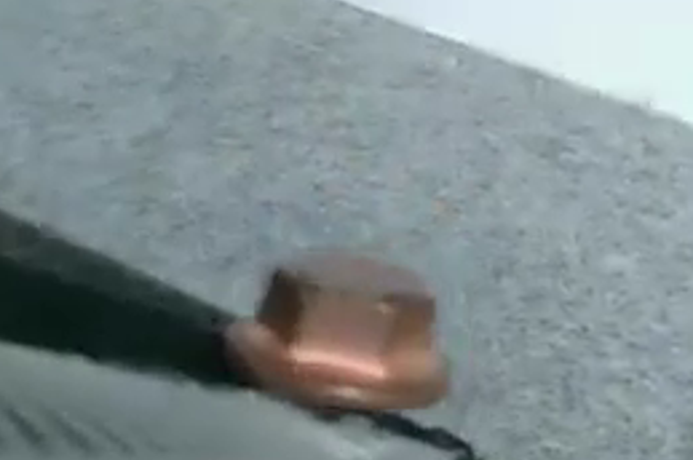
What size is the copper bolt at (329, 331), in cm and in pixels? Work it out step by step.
Real size ≈ 2.0 cm
Edge pixels: (228, 331), (434, 331)
Size in pixels = 434 − 228 = 206 px
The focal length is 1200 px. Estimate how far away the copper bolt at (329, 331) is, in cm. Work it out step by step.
Distance from the camera = focal length × real size ÷ size in pixels = 1200 × 2.0 ÷ 206 = 11.7 cm
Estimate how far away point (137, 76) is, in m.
0.47
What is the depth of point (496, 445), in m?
0.31
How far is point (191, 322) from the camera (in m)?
0.12
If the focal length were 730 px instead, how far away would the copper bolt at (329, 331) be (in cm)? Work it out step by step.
Distance from the camera = focal length × real size ÷ size in pixels = 730 × 2.0 ÷ 206 = 7.1 cm
